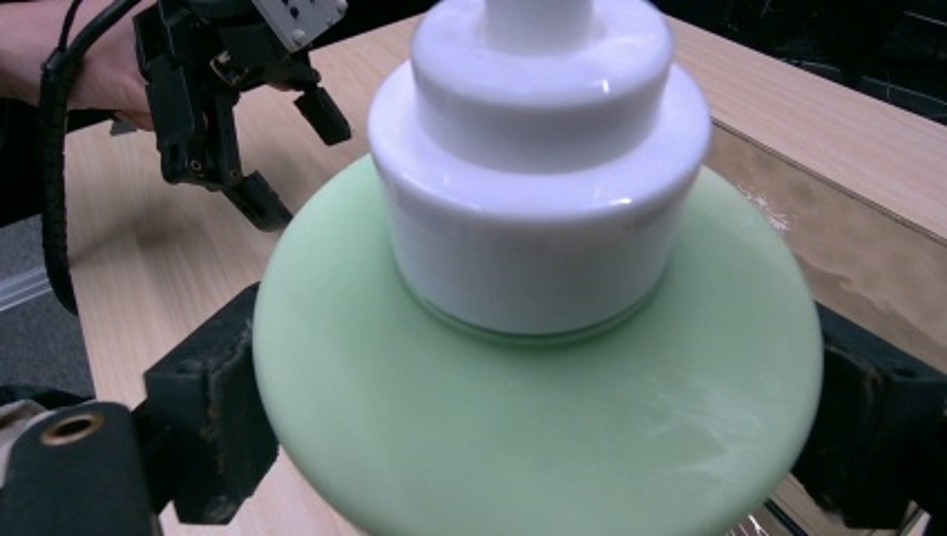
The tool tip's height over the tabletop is 14.6 cm.
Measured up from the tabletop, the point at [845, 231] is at 5.6 cm.
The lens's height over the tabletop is 23.7 cm.
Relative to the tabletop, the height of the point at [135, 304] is 0.0 cm.
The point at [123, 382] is 0.0 cm above the tabletop.
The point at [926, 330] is 2.7 cm above the tabletop.
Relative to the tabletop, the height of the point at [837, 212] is 6.3 cm.
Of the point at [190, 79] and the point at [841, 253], the point at [841, 253] is lower.
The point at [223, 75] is 11.2 cm above the tabletop.
